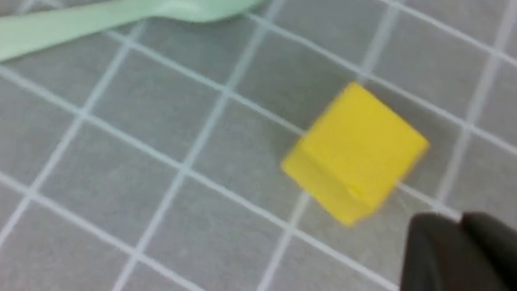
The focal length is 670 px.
10 mm of clearance, enough for the yellow cube seen at 360,147?

no

Tell me the distance from the viewpoint to the yellow cube seen at 360,147. (in millimetres)

249 mm from the camera.

